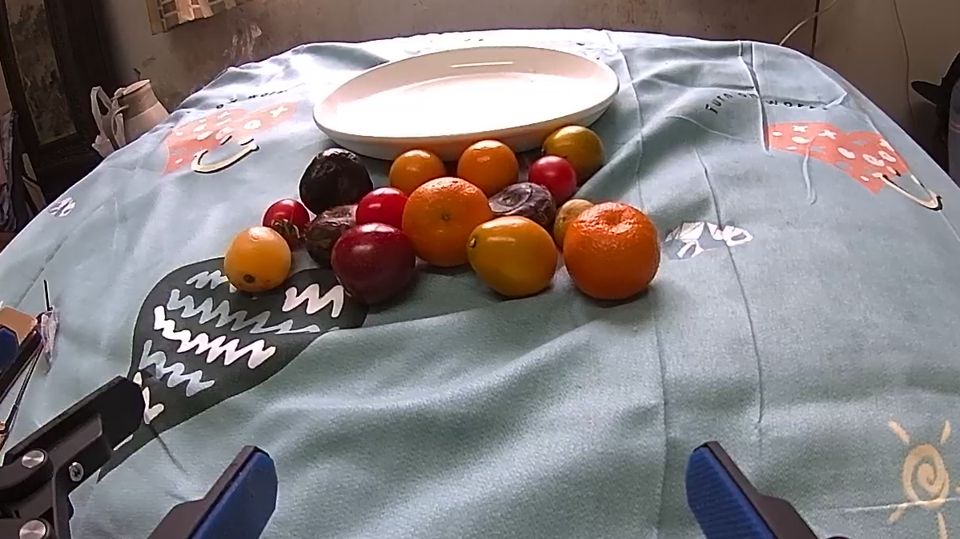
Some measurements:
Of the yellow fruit near x=256, y=265 and the orange near x=612, y=239, how many sit further left in the photo than the orange near x=612, y=239: one or none?
a) one b) none
a) one

Tapping the yellow fruit near x=256, y=265 on its right side as the camera sees it: will that move the yellow fruit near x=256, y=265 away from the orange near x=612, y=239?
a) no b) yes
b) yes

